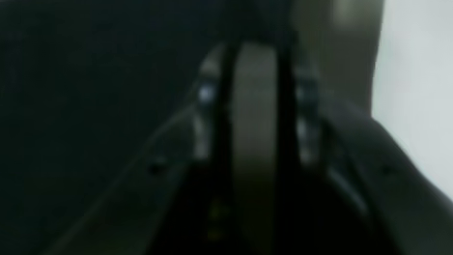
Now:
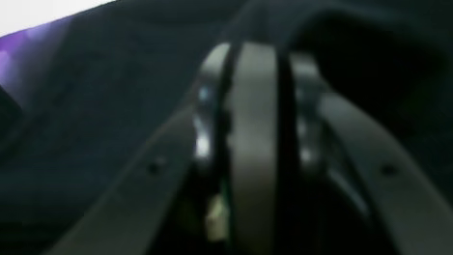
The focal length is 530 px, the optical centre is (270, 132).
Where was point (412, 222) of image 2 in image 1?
on the gripper
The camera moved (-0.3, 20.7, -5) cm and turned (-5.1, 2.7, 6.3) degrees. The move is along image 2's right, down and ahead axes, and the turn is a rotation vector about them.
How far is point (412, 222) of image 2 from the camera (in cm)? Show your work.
Same point in image 1: it moves with the camera, so can't triangulate
Depth ≈ 7.4 cm
